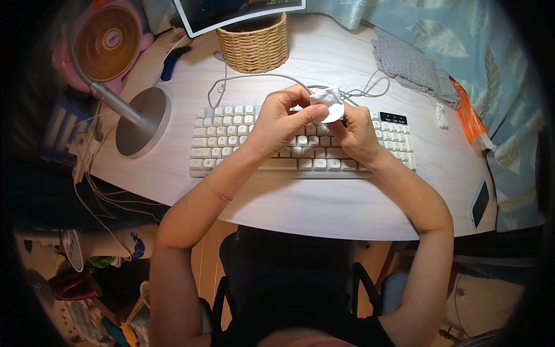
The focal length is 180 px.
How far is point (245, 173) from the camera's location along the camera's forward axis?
219 millimetres

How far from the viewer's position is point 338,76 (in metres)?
0.338

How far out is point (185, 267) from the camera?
0.218 meters

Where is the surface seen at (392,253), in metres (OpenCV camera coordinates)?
(0.800, 0.582, 0.964)

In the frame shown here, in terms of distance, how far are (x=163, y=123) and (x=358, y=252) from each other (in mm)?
998

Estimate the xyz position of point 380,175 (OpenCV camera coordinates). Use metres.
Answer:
(0.159, 0.007, 0.247)

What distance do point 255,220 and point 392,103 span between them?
379 mm

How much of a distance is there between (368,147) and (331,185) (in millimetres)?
91

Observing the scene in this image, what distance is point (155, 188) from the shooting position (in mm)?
287

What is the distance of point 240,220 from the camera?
275 mm

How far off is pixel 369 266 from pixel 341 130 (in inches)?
40.47

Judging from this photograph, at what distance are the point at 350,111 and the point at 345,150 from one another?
5.7 cm

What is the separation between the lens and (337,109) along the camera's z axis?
0.190 meters

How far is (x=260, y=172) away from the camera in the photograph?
28.1 cm

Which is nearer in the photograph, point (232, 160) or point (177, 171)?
point (232, 160)

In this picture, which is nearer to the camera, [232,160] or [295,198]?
[232,160]

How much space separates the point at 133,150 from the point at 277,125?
33.3 centimetres

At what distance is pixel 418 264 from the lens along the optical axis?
195 millimetres

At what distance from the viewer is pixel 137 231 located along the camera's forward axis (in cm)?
64.1

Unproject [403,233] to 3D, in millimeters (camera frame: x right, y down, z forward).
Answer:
(240, 120, 264)
